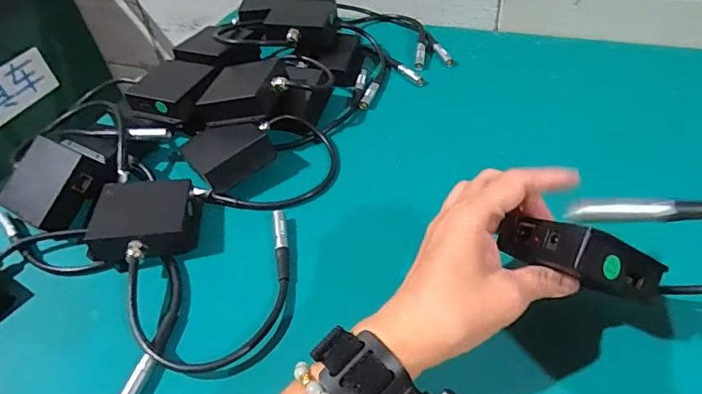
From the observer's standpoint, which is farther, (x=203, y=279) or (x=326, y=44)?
(x=326, y=44)

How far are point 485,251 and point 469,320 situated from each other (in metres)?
0.04

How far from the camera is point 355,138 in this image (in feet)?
1.63

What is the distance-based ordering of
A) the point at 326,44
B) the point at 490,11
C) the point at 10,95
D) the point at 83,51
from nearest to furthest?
the point at 326,44 < the point at 490,11 < the point at 10,95 < the point at 83,51

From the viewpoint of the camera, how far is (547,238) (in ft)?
0.90

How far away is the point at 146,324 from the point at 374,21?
49.6cm

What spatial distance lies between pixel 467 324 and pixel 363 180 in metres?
0.23

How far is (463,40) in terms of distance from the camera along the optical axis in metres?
0.62

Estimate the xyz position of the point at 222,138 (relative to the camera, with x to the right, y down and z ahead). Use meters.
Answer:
(-0.120, -0.055, 0.465)

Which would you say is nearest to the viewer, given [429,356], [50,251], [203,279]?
[429,356]

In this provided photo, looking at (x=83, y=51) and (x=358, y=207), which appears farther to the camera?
(x=83, y=51)

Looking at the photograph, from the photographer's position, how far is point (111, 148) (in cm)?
46.6

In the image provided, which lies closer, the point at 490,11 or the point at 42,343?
the point at 42,343

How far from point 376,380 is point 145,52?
0.85 metres

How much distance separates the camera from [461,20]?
0.64m

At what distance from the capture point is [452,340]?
0.25 metres

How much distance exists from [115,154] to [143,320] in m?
0.18

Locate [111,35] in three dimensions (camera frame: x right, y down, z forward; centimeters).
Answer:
(-43.0, -29.3, 90.4)

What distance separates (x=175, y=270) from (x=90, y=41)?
0.73 metres

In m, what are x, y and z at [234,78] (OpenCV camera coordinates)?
(-0.124, -0.127, 0.525)

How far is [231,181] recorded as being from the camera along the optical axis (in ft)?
1.45

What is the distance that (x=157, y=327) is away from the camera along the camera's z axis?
353mm

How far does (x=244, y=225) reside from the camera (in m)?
0.42
